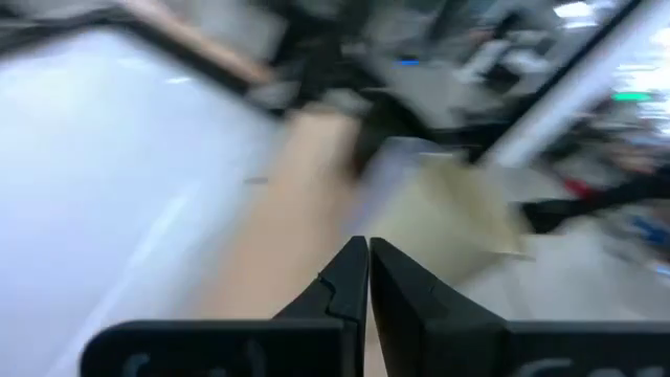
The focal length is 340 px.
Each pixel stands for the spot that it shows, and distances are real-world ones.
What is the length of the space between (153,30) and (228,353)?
2.581 ft

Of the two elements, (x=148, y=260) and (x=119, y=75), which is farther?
(x=119, y=75)

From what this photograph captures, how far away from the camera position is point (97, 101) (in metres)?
0.471

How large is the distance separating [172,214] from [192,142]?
0.485 feet

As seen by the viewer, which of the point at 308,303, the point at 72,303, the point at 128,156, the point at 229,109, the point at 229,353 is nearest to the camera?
the point at 229,353

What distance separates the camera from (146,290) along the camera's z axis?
33.5 centimetres

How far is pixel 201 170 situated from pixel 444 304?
480 mm

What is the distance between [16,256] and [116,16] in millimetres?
503

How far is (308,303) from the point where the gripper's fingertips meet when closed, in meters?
0.048

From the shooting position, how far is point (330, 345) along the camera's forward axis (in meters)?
0.035

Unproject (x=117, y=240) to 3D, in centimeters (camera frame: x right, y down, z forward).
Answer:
(-23.2, 5.1, 35.4)

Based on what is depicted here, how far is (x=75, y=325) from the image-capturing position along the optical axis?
0.939ft

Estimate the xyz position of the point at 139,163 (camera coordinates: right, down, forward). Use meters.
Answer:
(-0.257, -0.036, 0.436)

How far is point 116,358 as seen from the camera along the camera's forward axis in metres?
0.035

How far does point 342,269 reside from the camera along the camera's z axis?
3.12 inches

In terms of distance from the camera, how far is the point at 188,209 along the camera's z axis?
43.0 cm

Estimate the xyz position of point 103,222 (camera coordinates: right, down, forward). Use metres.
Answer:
(-0.251, 0.033, 0.358)

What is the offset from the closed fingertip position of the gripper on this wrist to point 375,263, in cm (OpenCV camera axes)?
(0.0, 0.0, -2.1)

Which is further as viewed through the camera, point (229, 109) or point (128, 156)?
point (229, 109)

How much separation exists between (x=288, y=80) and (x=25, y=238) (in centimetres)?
46.2

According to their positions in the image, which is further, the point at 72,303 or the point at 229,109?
the point at 229,109

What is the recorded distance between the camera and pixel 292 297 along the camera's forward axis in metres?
0.245

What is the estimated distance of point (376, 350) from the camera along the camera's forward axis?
0.250 meters

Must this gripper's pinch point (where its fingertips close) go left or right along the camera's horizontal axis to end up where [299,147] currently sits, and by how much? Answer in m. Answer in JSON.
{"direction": "left", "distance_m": 0.054}

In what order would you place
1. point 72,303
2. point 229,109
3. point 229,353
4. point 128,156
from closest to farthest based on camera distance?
point 229,353
point 72,303
point 128,156
point 229,109

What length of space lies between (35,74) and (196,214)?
0.284 m

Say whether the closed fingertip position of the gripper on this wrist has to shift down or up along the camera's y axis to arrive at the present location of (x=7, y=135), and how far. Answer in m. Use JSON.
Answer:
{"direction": "up", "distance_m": 0.080}
